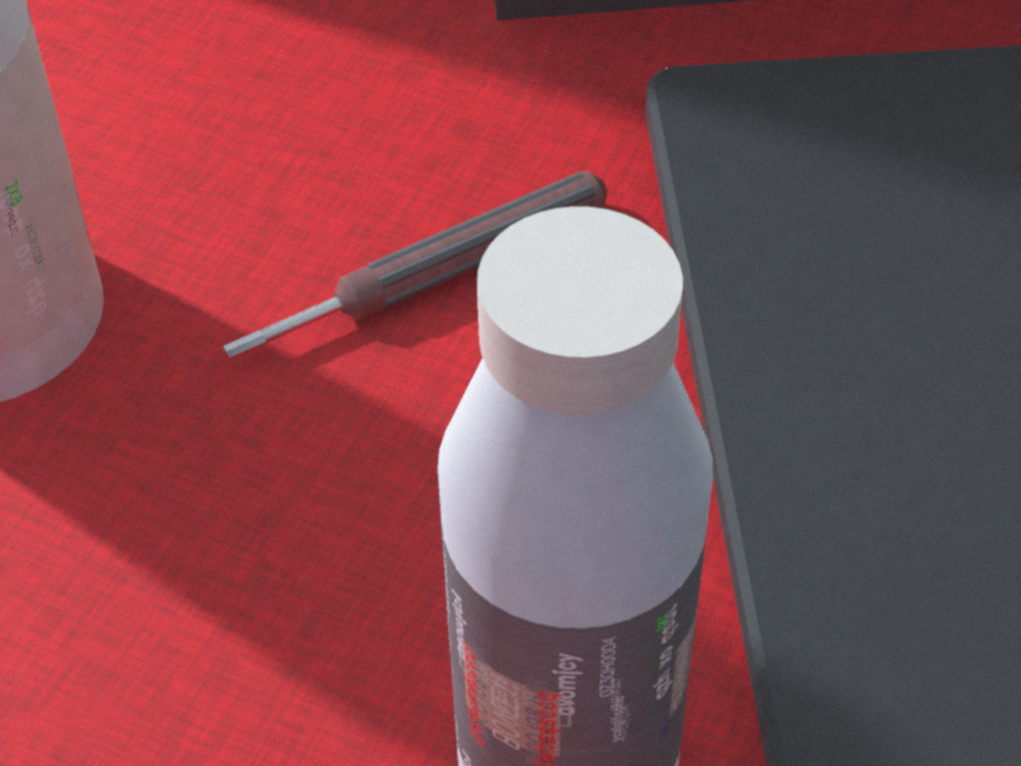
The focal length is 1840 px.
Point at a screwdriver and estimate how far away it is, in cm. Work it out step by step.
Location: (431, 259)
Edges: (224, 353), (604, 185)
Span in the image = √((604 - 224)² + (353 - 185)²) = 415 px
True span ≈ 10.7 cm
Distance = focal length × true span / span in the image = 1840 × 10.7 / 415 = 47.4 cm
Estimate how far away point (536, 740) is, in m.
0.33
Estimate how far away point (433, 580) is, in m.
0.41
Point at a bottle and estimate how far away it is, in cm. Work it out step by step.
Location: (574, 502)
Edges: (440, 486), (711, 486)
Span in the image = 711 - 440 = 271 px
True span ≈ 4.4 cm
Distance = focal length × true span / span in the image = 1840 × 4.4 / 271 = 29.9 cm
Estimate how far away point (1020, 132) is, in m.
0.48
